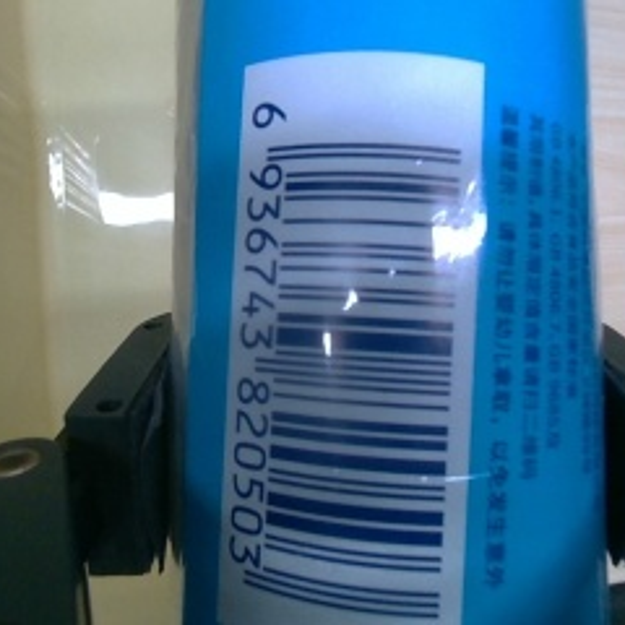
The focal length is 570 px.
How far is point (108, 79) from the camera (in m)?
0.282
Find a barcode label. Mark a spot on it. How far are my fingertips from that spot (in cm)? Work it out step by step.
Where the fingertips would meet: at (358, 350), depth ~ 11.4 cm
Barcode label: at (360, 212), depth ~ 6.0 cm
Ahead = object depth - fingertip depth = 6.0 - 11.4 = -5.4 cm
Right of the fingertips ~ -0.4 cm
Down from the fingertips ~ -1.8 cm
Total distance = sqrt(ahead**2 + right**2 + down**2) = sqrt((-5.4)**2 + (-0.4)**2 + (-1.8)**2) = 5.7 cm
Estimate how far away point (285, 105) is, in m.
0.061
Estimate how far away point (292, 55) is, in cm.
6.1
